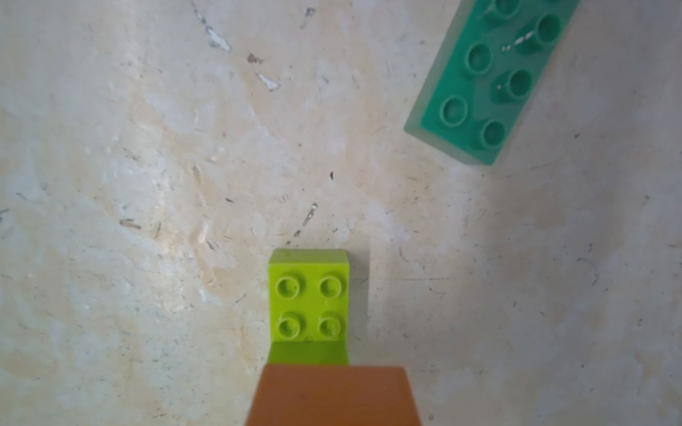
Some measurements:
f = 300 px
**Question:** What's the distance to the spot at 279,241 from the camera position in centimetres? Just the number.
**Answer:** 13.2

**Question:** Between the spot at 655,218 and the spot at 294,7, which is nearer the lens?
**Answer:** spot at 294,7

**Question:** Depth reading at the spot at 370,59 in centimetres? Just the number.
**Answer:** 12.3

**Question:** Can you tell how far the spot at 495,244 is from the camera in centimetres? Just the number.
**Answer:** 13.9

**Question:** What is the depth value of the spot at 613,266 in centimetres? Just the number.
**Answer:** 14.5

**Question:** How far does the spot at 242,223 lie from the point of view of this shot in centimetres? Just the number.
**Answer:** 12.9

